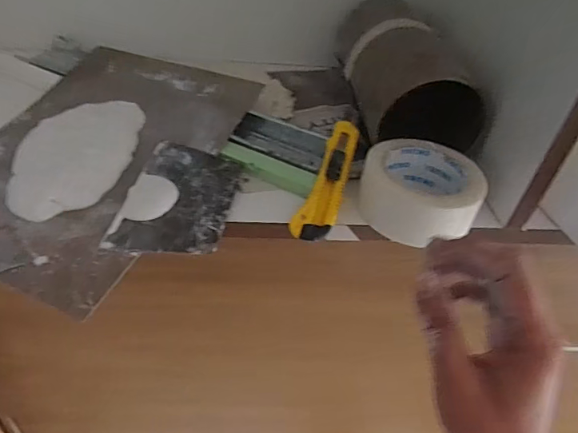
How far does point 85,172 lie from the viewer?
0.432 meters

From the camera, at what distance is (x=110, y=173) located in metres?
0.437

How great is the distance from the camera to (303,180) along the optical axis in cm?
45.6

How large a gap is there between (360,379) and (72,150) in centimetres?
73.7

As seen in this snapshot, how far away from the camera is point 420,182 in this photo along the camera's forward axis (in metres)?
0.469

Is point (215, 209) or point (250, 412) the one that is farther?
point (250, 412)

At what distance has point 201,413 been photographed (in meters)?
1.051

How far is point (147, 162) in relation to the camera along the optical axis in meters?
0.450

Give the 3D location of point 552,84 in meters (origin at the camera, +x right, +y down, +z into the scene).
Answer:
(0.219, -0.110, 0.388)

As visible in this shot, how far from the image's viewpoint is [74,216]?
39.5 centimetres

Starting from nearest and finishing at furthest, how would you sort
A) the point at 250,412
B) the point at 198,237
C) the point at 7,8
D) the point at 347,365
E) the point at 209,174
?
the point at 198,237 < the point at 209,174 < the point at 7,8 < the point at 347,365 < the point at 250,412

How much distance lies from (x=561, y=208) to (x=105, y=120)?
1.537 feet

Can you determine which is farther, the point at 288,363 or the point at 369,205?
the point at 288,363

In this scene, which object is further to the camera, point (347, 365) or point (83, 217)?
point (347, 365)

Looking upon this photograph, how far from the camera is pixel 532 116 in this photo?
411 millimetres

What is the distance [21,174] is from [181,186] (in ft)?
0.500

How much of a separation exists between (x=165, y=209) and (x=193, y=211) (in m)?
0.025

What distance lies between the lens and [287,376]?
39.87 inches

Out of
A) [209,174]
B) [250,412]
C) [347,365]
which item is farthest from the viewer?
[250,412]

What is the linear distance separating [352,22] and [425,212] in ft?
1.078

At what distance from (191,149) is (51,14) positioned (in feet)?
1.402

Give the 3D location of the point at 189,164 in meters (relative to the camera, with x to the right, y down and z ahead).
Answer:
(-0.100, -0.053, 0.451)

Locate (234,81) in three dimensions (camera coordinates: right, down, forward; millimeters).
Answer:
(-65, -160, 536)
